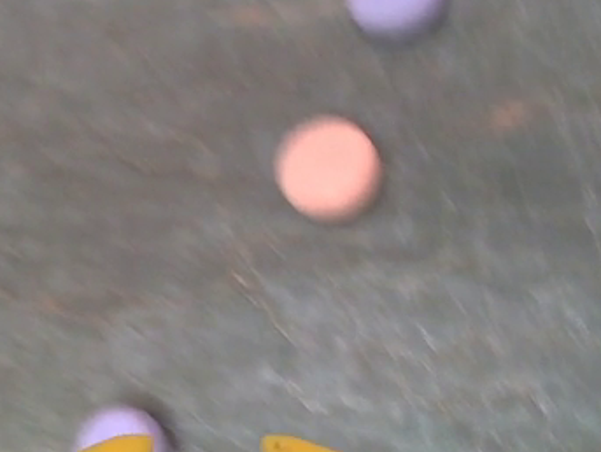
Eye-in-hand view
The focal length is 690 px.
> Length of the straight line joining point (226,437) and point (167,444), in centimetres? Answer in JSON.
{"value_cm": 3.1}
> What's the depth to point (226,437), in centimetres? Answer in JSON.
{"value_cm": 32.7}
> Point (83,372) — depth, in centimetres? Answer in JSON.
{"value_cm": 36.8}
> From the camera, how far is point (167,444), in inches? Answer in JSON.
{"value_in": 13.1}
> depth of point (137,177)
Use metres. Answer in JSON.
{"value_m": 0.399}
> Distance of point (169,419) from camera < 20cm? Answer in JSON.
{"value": false}
